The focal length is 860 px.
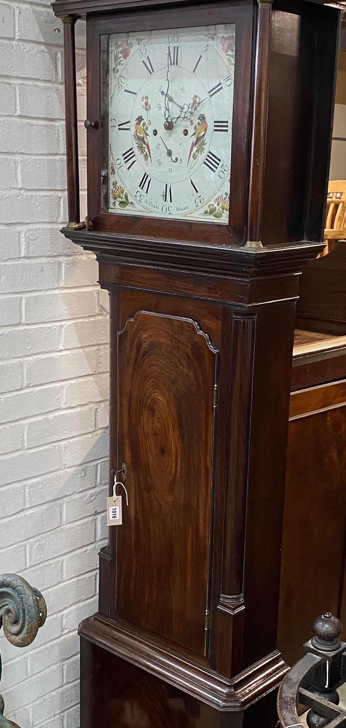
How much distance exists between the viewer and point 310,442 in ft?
7.00

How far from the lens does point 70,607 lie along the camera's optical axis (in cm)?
204

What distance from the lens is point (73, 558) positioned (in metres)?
2.03

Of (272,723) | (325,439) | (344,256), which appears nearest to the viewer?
(272,723)

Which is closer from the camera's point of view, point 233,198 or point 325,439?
point 233,198

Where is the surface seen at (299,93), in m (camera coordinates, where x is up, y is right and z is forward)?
(0.47, 0.22, 1.52)

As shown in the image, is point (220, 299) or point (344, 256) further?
point (344, 256)

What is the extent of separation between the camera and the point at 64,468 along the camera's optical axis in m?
1.98

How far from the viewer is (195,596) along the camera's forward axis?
5.67 ft

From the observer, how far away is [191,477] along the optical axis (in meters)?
1.69

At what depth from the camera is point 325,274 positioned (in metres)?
3.06

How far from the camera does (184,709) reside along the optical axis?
1.74m

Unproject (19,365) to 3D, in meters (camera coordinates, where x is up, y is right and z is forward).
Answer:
(0.00, -0.32, 1.84)

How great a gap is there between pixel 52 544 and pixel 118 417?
37 cm

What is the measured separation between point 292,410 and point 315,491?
29 cm

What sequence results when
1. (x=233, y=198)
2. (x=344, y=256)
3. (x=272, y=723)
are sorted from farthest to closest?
(x=344, y=256) > (x=272, y=723) > (x=233, y=198)

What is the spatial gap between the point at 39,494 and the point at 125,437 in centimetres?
26

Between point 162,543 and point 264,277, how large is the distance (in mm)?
614

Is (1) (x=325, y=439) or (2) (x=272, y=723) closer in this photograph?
(2) (x=272, y=723)

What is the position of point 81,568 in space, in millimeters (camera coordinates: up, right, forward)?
(-492, -219, 2056)

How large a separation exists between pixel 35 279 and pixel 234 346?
0.51 meters

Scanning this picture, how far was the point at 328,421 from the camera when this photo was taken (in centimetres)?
218

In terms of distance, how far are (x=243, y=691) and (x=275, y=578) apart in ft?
0.78
